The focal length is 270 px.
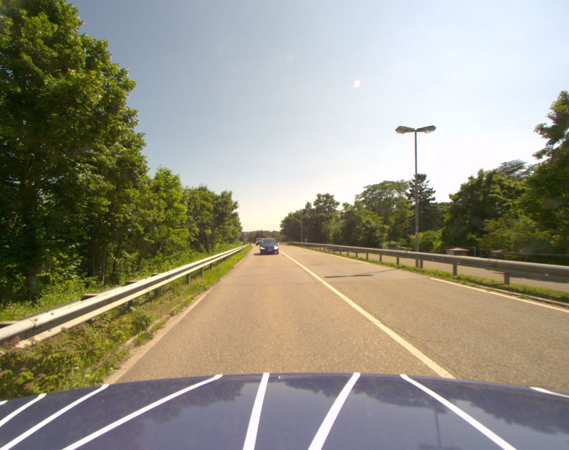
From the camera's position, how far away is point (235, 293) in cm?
808

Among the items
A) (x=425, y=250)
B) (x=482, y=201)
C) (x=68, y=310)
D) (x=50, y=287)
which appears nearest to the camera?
(x=68, y=310)

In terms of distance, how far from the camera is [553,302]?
23.8ft

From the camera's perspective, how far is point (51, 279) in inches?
261

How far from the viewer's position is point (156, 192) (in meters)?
15.1

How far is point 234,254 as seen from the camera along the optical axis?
22299mm

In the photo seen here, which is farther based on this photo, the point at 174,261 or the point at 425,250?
the point at 425,250

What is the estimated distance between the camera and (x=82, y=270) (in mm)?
11927

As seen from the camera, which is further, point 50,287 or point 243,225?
point 243,225

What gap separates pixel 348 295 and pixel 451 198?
19618 millimetres

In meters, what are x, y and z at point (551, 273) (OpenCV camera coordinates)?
(10.63, 1.99, 11.42)

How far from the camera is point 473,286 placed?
9829 millimetres

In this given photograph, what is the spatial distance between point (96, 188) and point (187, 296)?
4078 mm

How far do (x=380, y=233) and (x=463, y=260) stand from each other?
12739mm

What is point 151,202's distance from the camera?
1263 centimetres

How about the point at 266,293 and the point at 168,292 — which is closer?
the point at 168,292

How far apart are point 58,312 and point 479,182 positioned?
26.2 metres

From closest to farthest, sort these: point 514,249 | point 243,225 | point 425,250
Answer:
point 514,249 < point 425,250 < point 243,225

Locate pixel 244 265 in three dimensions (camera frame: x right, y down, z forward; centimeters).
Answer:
(-258, 254, 1668)

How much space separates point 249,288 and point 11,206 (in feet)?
24.4

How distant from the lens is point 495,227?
18.4 m

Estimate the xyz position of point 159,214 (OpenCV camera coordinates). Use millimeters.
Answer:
(-6416, -508, 13247)

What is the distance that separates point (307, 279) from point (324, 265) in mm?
5723
